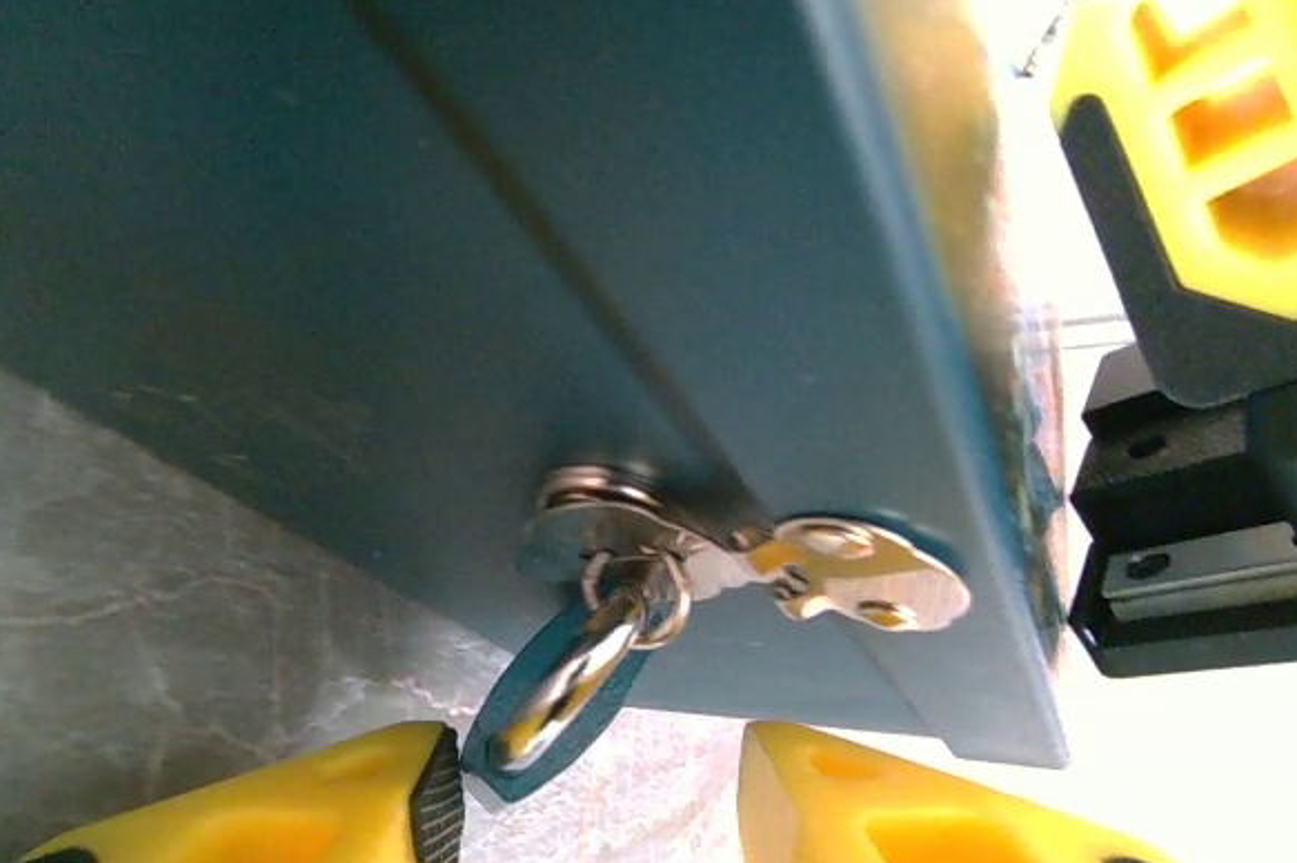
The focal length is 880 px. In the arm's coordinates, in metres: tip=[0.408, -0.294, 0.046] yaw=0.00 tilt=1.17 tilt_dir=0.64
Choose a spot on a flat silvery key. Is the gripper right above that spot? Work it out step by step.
Flat silvery key: pixel (864, 572)
Going straight down, the gripper lands at: (373, 736)
Gap right in the picture ≈ -0.012 m (as if seen from straight overhead; perspective puts the point's pixel right of the landing spot)
Gap up in the picture ≈ 0.020 m
Picture right, in the arm's axes = (cos(yaw), sin(yaw)) = (cos(0.00), sin(0.00)) = (1.000, 0.000)
Picture up, in the arm's axes = (-sin(yaw), cos(yaw)) = (0.000, 1.000)
Move = gap right × picture right + gap up × picture up = -0.012 × (1.000, 0.000) + 0.020 × (0.000, 1.000) = (-0.012, 0.020) m
Target = tip + move = (0.408, -0.294) + (-0.012, 0.020) = (0.396, -0.274) m
Distance to move = √((-0.012)² + 0.020²) = 0.023 m
Lined up (within 0.02 m)? 0.023 ≥ 0.02, so no
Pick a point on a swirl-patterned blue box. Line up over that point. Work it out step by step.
Swirl-patterned blue box: pixel (330, 194)
Going straight down, the gripper lands at: (373, 736)
Gap right in the picture ≈ -0.053 m
Gap up in the picture ≈ 0.042 m
Picture right, in the arm's axes = (cos(yaw), sin(yaw)) = (cos(0.00), sin(0.00)) = (1.000, 0.000)
Picture up, in the arm's axes = (-sin(yaw), cos(yaw)) = (0.000, 1.000)
Move = gap right × picture right + gap up × picture up = -0.053 × (1.000, 0.000) + 0.042 × (0.000, 1.000) = (-0.053, 0.042) m
Target = tip + move = (0.408, -0.294) + (-0.053, 0.042) = (0.355, -0.252) m
Distance to move = √((-0.053)² + 0.042²) = 0.068 m
Lined up before moving (within 0.02 m)? 0.068 ≥ 0.02, so no
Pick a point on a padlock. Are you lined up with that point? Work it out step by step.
Padlock: pixel (552, 706)
Going straight down, the gripper lands at: (373, 736)
Gap right in the picture ≈ -0.015 m (as if seen from straight overhead; perspective puts the point's pixel right of the landing spot)
Gap up in the picture ≈ 0.009 m
Picture right, in the arm's axes = (cos(yaw), sin(yaw)) = (cos(0.00), sin(0.00)) = (1.000, 0.000)
Picture up, in the arm's axes = (-sin(yaw), cos(yaw)) = (0.000, 1.000)
Move = gap right × picture right + gap up × picture up = -0.015 × (1.000, 0.000) + 0.009 × (0.000, 1.000) = (-0.015, 0.009) m
Target = tip + move = (0.408, -0.294) + (-0.015, 0.009) = (0.393, -0.285) m
Distance to move = √((-0.015)² + 0.009²) = 0.017 m
Lined up (within 0.02 m)? 0.017 < 0.02, so yes
